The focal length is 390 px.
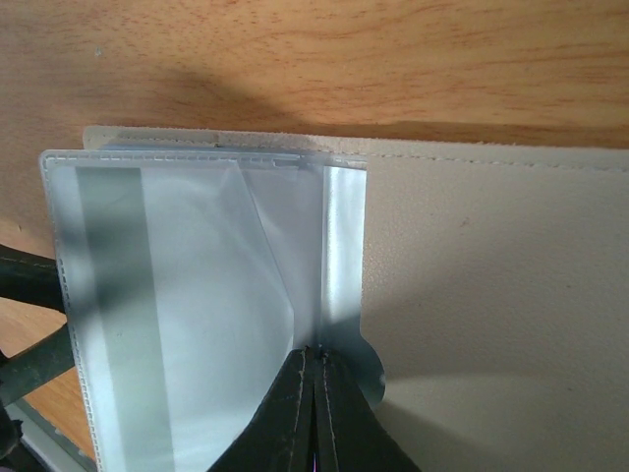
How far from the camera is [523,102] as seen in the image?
6.1 centimetres

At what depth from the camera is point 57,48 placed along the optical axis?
130 mm

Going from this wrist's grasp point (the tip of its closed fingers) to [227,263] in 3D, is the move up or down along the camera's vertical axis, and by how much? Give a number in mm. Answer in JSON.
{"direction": "up", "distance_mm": 27}

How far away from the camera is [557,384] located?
6.2 centimetres

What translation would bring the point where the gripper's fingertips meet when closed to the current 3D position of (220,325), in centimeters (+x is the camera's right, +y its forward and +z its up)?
(-2.3, 0.2, 1.1)

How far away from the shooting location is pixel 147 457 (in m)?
0.11

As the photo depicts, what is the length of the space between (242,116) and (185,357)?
6.5 centimetres

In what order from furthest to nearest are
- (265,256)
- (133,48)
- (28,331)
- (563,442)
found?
(28,331)
(133,48)
(265,256)
(563,442)

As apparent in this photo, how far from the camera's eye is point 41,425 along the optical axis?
10.33 inches

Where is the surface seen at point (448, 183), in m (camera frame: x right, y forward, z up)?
(0.023, 0.066, 0.008)

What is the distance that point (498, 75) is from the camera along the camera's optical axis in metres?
0.06

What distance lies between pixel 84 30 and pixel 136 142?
1.60 inches

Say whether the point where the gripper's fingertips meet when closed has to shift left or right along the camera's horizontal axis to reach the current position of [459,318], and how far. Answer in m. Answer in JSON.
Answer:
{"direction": "right", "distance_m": 0.026}

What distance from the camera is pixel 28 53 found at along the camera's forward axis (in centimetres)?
14.1

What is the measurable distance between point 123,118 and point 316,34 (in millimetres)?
73

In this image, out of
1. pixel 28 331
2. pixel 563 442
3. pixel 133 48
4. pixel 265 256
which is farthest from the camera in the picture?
pixel 28 331

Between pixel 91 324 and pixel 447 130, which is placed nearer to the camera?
pixel 447 130

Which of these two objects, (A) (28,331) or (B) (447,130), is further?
(A) (28,331)

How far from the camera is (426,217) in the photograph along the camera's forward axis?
0.224 feet

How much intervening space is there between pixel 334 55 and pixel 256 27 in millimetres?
21

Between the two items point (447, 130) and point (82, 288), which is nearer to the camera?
point (447, 130)

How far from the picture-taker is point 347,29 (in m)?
0.07

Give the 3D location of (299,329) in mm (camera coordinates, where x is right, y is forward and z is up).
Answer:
(-3, 88, -22)

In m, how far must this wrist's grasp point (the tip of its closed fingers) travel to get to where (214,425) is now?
0.04

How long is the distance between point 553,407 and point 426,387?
21mm

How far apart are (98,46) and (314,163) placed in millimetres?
88

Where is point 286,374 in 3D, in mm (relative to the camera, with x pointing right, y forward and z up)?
(-5, 78, -28)
